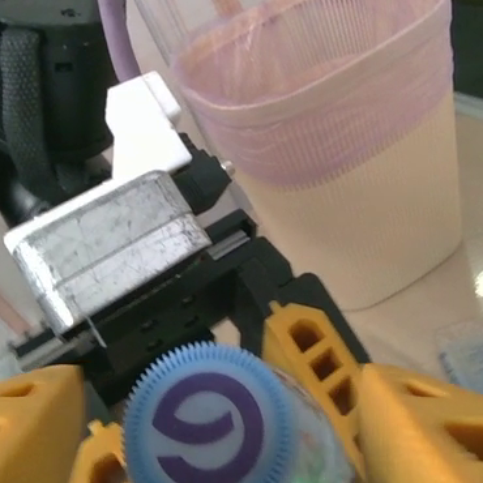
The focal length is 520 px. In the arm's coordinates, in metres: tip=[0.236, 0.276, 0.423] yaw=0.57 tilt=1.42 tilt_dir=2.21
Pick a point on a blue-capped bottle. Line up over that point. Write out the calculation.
Blue-capped bottle: at (226, 441)
Spot straight below the gripper: (220, 388)
Error right in the image ~ 0.003 m
Error up in the image ~ -0.014 m
Image right, in the arm's axes = (cos(yaw), sin(yaw)) = (cos(0.57), sin(0.57)) = (0.842, 0.540)
Image up, in the arm's axes = (-sin(yaw), cos(yaw)) = (-0.540, 0.842)
Move = error right * image right + error up * image up = 0.003 * (0.842, 0.540) + (-0.014) * (-0.540, 0.842) = (0.010, -0.010) m
Goal = tip + move = (0.236, 0.276) + (0.010, -0.010) = (0.246, 0.266) m
Length of the move = sqrt(0.010**2 + (-0.010)**2) = 0.014 m
Lined up before the move (within 0.02 m)? 0.014 < 0.02, so yes
